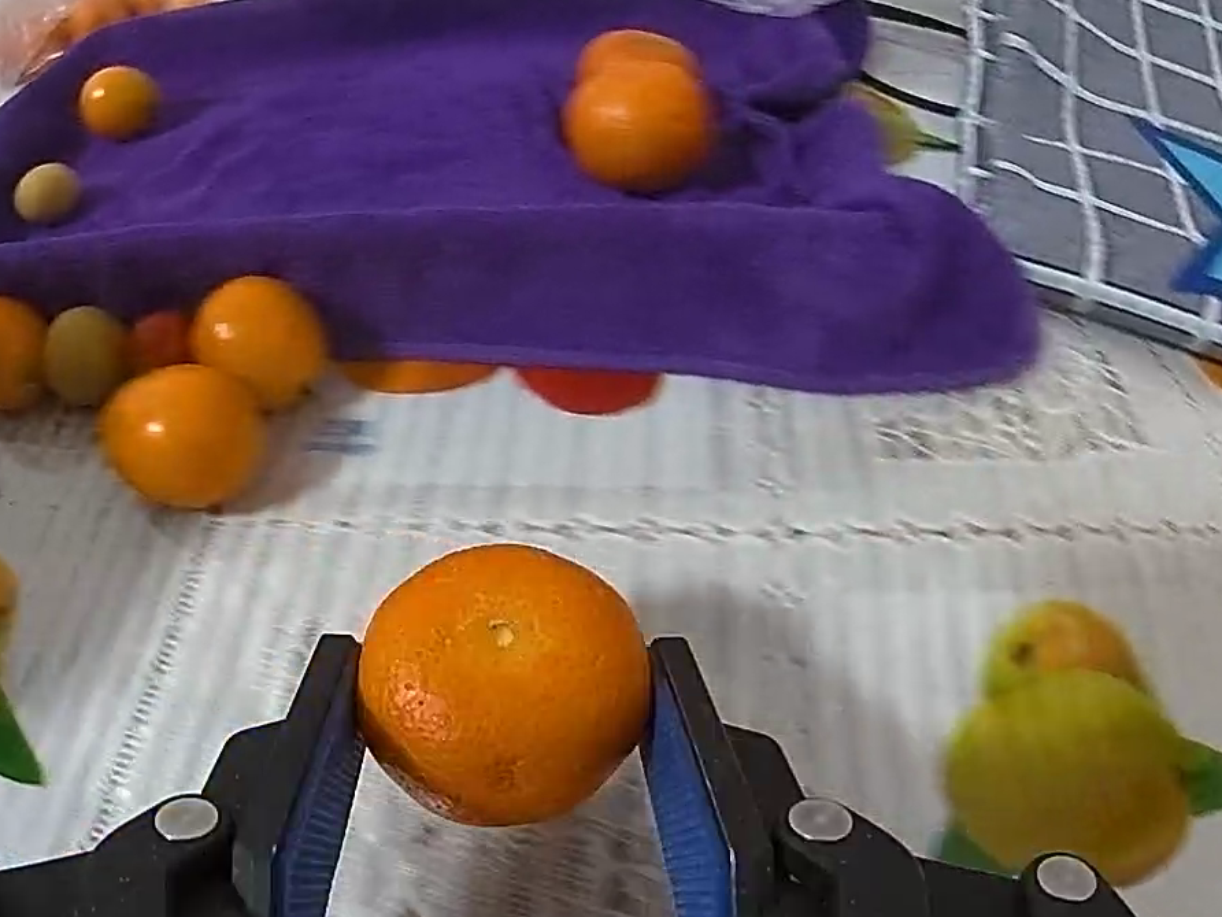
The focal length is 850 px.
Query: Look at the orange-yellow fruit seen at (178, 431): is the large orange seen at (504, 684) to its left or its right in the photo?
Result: right
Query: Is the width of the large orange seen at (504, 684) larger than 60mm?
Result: no
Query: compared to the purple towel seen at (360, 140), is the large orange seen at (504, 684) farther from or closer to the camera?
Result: closer
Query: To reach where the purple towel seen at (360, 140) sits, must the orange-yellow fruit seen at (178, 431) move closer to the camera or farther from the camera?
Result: farther
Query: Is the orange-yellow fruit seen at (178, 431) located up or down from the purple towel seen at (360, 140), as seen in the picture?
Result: down
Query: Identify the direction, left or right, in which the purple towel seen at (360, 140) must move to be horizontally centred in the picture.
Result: right
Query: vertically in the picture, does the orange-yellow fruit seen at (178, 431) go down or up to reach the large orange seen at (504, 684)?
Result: down
